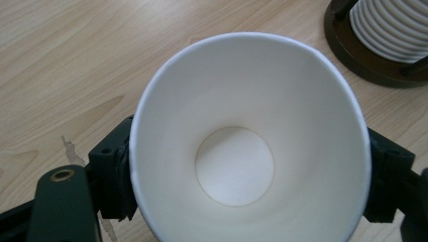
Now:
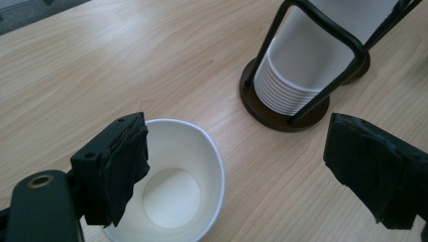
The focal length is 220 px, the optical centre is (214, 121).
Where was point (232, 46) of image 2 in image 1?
out of view
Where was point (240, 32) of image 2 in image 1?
out of view
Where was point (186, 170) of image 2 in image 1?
[253, 131]
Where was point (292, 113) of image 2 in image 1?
[412, 59]
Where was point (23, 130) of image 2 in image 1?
[50, 71]
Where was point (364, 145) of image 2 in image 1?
on the gripper
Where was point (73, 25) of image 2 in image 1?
out of view
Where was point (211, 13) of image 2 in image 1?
out of view
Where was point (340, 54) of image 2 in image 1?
out of view
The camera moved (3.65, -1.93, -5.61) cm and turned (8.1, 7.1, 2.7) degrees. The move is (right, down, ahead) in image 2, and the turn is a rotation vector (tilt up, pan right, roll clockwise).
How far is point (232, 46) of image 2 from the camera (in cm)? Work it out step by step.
Same point in image 1: out of view, so can't triangulate
Estimated depth ≈ 29.4 cm
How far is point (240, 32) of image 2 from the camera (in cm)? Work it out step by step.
Same point in image 1: out of view, so can't triangulate
Estimated depth ≈ 30.8 cm
